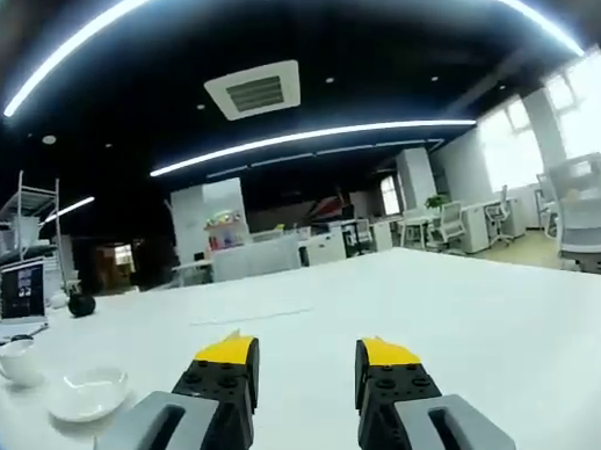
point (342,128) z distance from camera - 3.88 m
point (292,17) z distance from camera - 1.51 m
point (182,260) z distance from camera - 5.23 m
